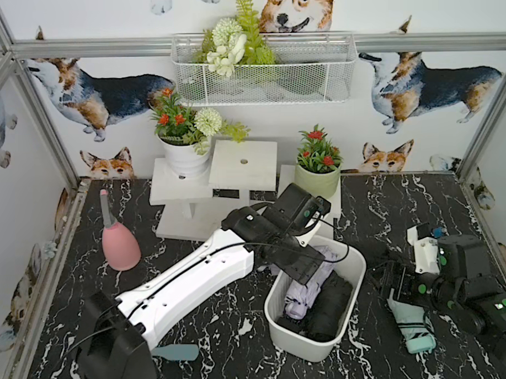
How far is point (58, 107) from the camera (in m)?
1.082
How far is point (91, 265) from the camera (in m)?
1.053
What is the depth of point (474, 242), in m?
0.615
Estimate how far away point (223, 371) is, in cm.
87.4
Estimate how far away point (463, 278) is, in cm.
59.6
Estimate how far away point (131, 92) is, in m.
1.055
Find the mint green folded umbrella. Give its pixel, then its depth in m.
(411, 320), 0.901 m
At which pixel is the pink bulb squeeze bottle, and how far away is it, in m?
(122, 251), 0.998 m
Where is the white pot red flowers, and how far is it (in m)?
(184, 139), 0.905 m
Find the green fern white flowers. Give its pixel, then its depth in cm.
(231, 42), 80.7 cm
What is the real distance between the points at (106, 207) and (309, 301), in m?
0.491
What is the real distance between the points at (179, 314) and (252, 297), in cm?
49.6
